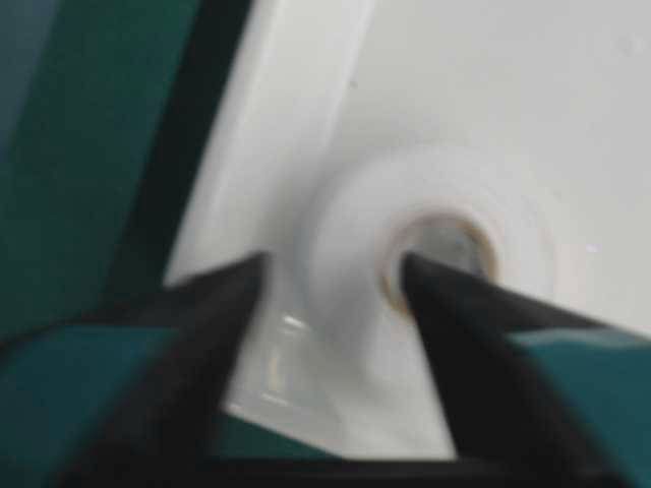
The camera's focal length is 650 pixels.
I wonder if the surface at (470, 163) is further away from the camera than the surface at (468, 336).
Yep.
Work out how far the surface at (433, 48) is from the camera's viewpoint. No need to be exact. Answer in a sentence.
Seen from the camera, the surface at (433, 48) lies at a depth of 217 millimeters.
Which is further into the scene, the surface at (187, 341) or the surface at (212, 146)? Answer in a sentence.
Of the pair the surface at (187, 341) and the surface at (212, 146), the one farther out is the surface at (212, 146).
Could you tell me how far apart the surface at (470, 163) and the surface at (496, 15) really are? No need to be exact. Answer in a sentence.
The real-world distance between the surface at (470, 163) and the surface at (496, 15) is approximately 51 millimeters.
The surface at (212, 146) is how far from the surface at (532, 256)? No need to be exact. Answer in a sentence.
Between the surface at (532, 256) and the surface at (212, 146), the distance is 111 millimeters.
